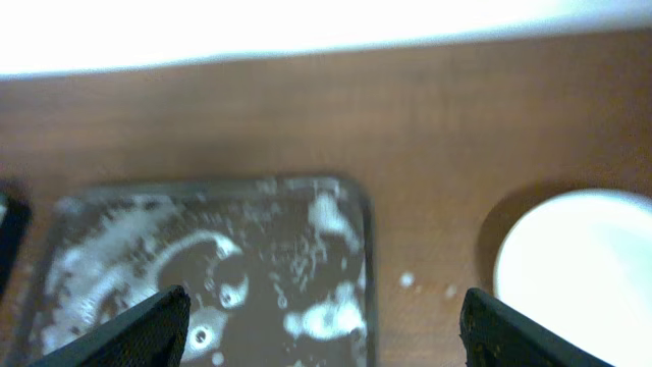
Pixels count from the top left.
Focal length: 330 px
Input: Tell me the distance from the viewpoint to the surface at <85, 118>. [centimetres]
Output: 50.1 cm
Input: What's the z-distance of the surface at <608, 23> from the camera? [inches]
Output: 17.0 in
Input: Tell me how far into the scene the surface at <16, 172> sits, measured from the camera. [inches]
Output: 18.9 in
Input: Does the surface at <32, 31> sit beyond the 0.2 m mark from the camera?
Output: yes
